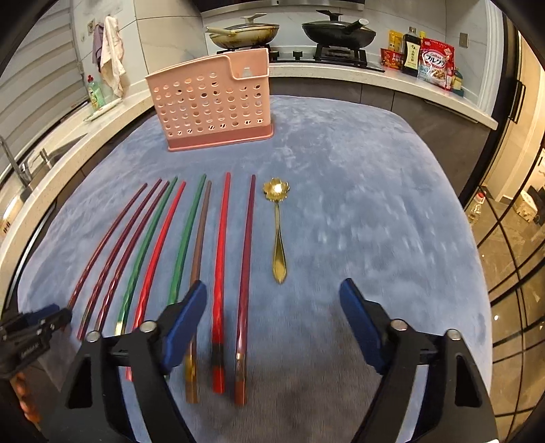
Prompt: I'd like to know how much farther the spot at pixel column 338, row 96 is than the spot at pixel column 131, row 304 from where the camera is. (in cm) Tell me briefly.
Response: Estimated 44.3 centimeters.

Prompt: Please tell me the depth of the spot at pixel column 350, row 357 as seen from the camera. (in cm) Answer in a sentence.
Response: I'd estimate 12.9 centimeters.

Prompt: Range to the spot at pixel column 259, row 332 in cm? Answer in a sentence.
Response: The depth is 14.8 centimeters.

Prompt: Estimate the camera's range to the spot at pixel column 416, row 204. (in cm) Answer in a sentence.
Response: It's roughly 21.6 centimeters from the lens.

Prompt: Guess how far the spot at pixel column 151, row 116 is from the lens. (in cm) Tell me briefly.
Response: Roughly 54.1 centimeters from the viewpoint.

